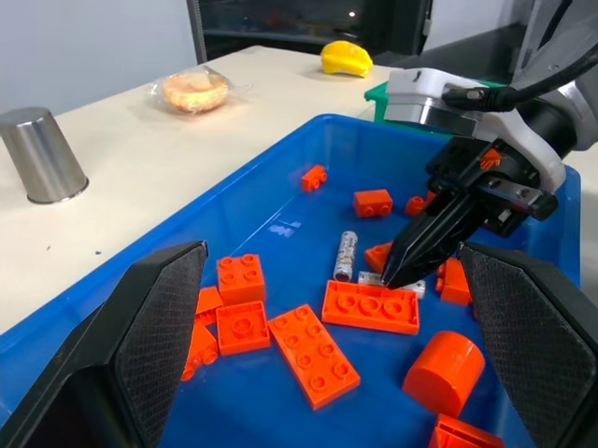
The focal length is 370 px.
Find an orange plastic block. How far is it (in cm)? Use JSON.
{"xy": [324, 373], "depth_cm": 20.3}
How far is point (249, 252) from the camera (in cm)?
29.3
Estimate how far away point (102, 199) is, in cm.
37.8
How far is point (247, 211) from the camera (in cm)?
29.6
